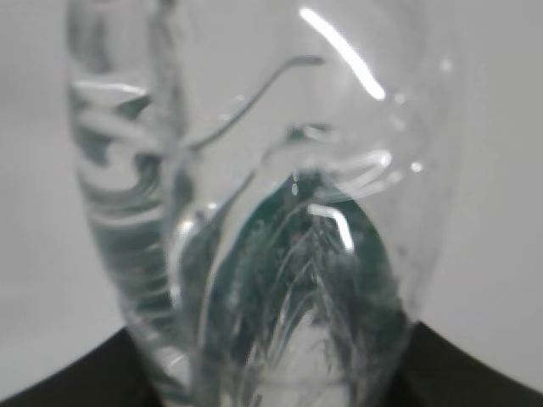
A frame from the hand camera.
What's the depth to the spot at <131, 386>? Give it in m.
0.063 m
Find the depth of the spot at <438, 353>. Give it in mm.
73 mm
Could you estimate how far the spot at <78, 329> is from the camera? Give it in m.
0.421 m
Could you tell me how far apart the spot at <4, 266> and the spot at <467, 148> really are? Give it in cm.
38.9 cm
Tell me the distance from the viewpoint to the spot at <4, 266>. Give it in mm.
338 mm
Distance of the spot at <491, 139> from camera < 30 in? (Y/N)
Y
